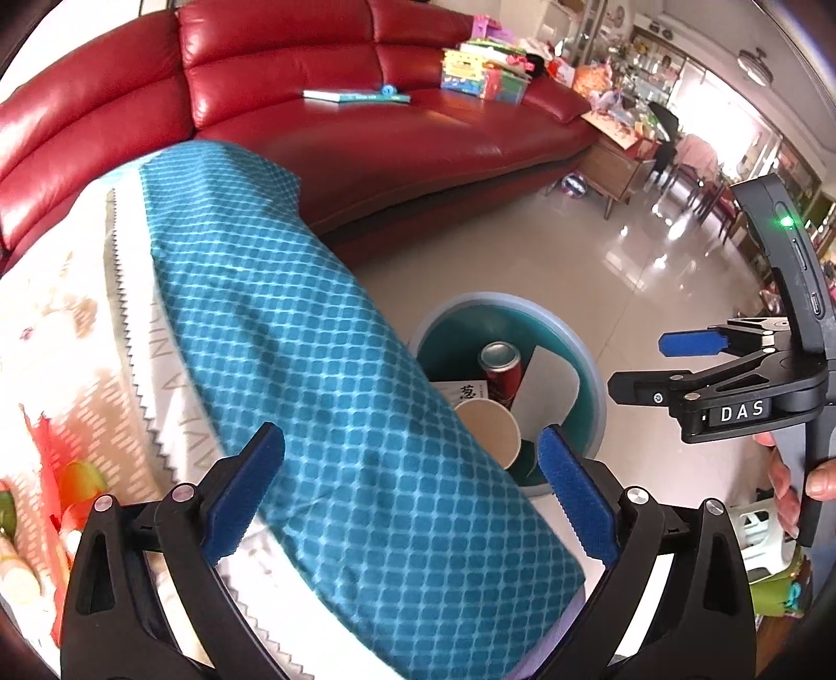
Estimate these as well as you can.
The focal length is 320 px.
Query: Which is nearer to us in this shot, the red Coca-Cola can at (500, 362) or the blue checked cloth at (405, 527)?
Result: The blue checked cloth.
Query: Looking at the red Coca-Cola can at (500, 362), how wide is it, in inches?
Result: 1.9 in.
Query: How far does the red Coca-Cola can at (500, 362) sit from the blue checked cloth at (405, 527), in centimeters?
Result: 27.3 cm.
